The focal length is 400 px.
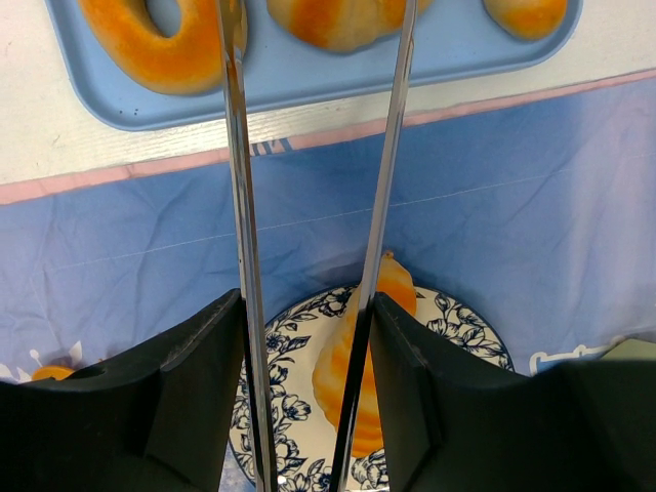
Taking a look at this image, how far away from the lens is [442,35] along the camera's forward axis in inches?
9.59

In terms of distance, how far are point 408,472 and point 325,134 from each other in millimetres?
214

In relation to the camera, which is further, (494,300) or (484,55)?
(494,300)

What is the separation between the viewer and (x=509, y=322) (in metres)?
0.299

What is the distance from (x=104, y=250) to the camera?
0.899 ft

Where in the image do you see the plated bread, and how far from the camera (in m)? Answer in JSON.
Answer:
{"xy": [330, 374], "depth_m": 0.258}

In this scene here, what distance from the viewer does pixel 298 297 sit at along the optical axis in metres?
0.284

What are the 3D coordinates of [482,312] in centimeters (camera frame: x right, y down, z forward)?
(11.7, 4.4, 29.5)

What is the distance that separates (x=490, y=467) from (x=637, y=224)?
0.310 metres

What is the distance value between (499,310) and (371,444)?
135 mm

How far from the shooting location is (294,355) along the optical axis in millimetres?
295

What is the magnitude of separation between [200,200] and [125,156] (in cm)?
5.5

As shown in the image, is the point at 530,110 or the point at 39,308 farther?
the point at 39,308

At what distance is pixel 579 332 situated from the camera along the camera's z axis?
304 mm

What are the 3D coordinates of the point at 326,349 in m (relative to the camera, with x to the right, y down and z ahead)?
(0.002, 0.064, 0.267)

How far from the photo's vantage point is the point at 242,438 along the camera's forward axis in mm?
302

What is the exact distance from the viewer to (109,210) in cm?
26.6

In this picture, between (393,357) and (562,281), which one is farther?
(562,281)
